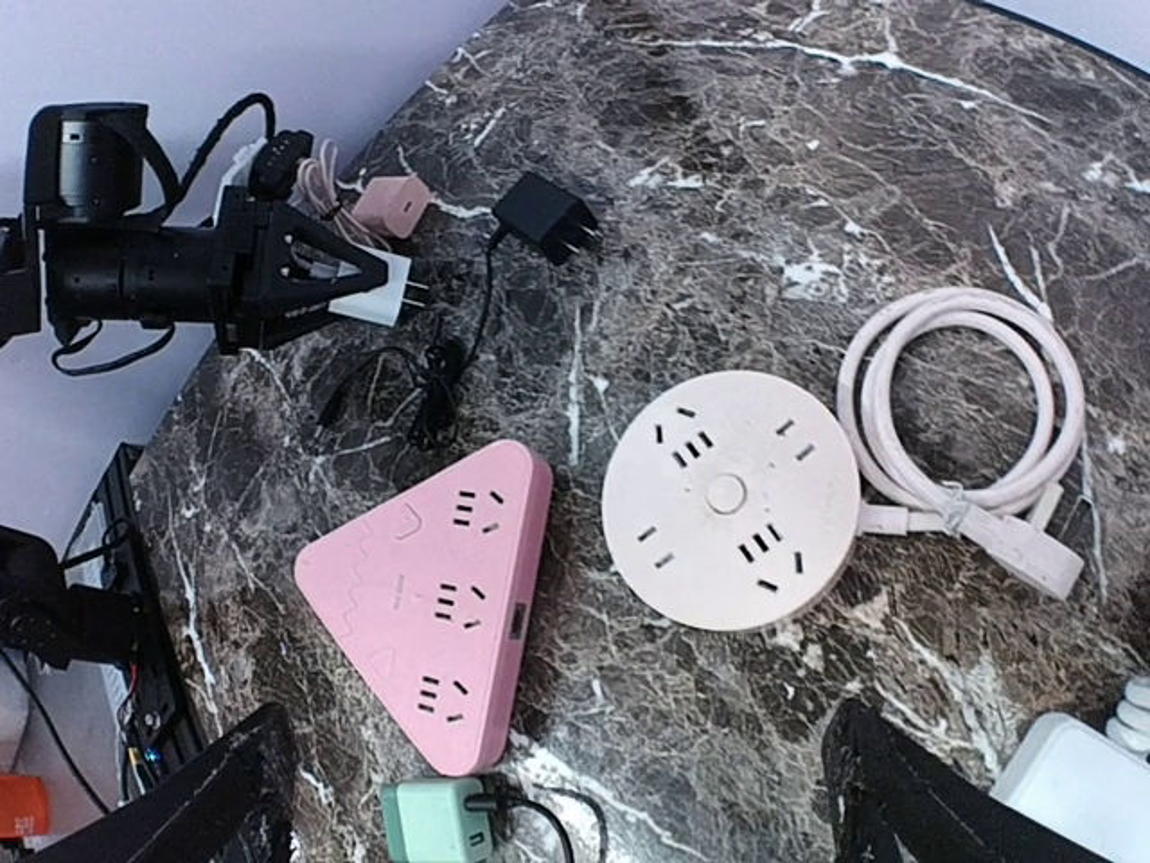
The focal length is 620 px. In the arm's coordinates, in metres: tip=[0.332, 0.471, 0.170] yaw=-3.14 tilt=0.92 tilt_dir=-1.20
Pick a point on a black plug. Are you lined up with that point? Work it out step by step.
Black plug: pixel (541, 214)
Going straight down, the gripper lands at: (728, 696)
Offset right in the image ≈ -0.069 m
Offset up in the image ≈ 0.240 m
Image right, in the arm's axes = (cos(yaw), sin(yaw)) = (cos(-3.14), sin(-3.14)) = (-1.000, -0.002)
Image up, in the arm's axes = (-sin(yaw), cos(yaw)) = (0.002, -1.000)
Move = offset right × image right + offset up × image up = -0.069 × (-1.000, -0.002) + 0.240 × (0.002, -1.000) = (0.069, -0.240) m
New position = tip + move = (0.332, 0.471) + (0.069, -0.240) = (0.401, 0.231) m
Length of the move = √(0.069² + (-0.240)²) = 0.250 m
Lined up (within 0.02 m)? 0.250 ≥ 0.02, so no
